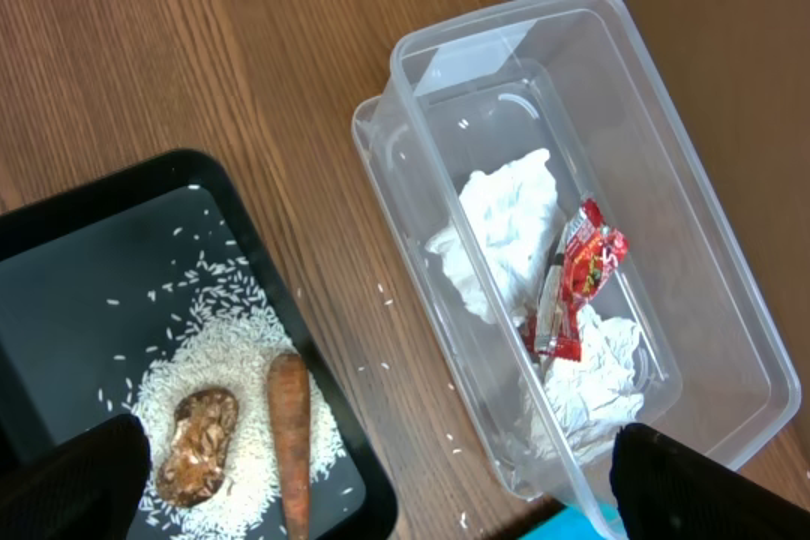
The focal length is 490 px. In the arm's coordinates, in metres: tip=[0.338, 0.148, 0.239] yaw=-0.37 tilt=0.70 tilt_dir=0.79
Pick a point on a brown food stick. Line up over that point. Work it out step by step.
Brown food stick: at (288, 392)
Spot straight below the gripper: (267, 384)
Offset right in the image ≈ 0.013 m
Offset up in the image ≈ -0.005 m
Image right, in the arm's axes = (cos(yaw), sin(yaw)) = (cos(-0.37), sin(-0.37)) = (0.932, -0.362)
Image up, in the arm's axes = (-sin(yaw), cos(yaw)) = (0.362, 0.932)
Move = offset right · image right + offset up · image up = 0.013 · (0.932, -0.362) + (-0.005) · (0.362, 0.932) = (0.010, -0.009) m
Goal = tip + move = (0.338, 0.148) + (0.010, -0.009) = (0.348, 0.139) m
Length of the move = √(0.010² + (-0.009)²) = 0.013 m
Lined up already (within 0.02 m)? 0.013 < 0.02, so yes
